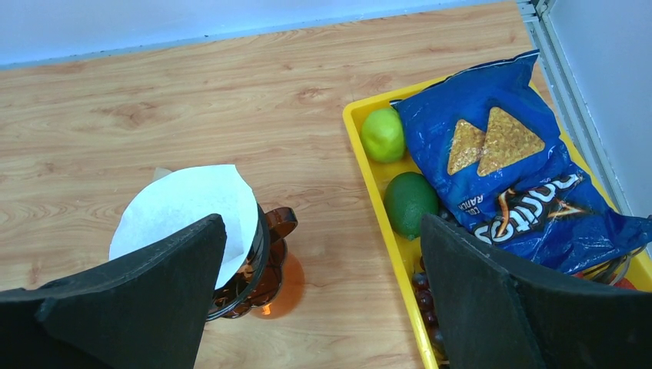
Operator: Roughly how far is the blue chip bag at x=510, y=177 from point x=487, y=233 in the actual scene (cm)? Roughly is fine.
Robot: 6
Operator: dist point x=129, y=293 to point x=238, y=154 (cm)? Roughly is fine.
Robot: 47
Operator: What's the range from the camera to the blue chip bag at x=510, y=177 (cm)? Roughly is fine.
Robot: 33
